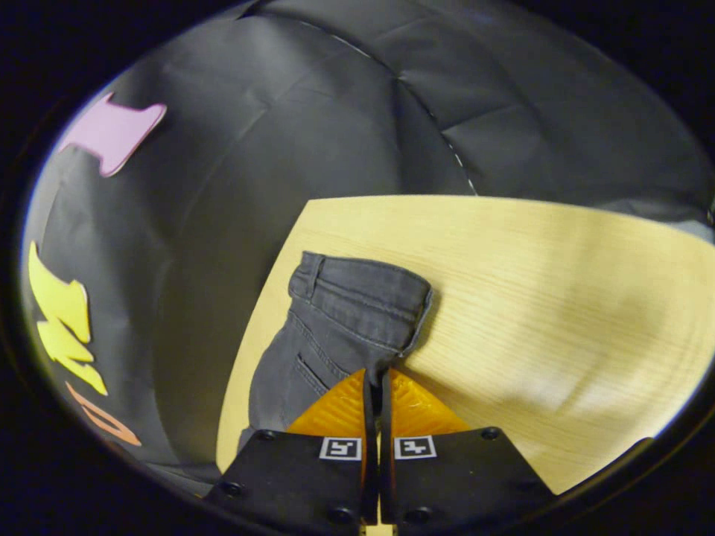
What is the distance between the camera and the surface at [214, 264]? About 415 mm from the camera.
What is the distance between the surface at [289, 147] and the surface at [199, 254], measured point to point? The distance is about 304 mm.
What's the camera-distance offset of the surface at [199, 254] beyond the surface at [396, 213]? Close to 144 mm.
